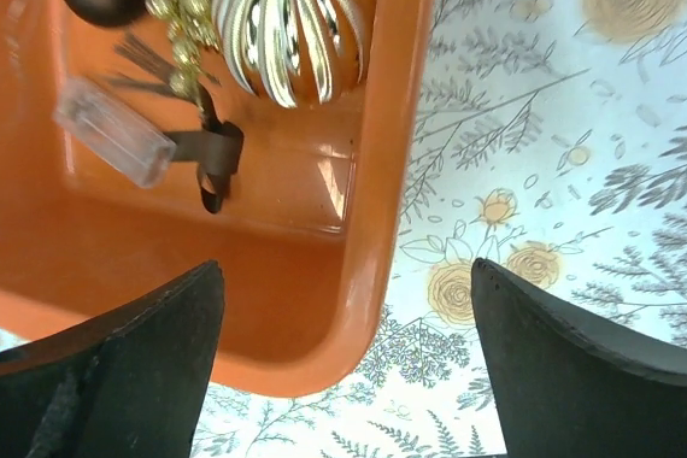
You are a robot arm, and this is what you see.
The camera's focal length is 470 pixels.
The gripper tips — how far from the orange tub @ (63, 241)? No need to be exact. Measured at the fingertips, my distance to the orange tub @ (63, 241) is 8 inches.
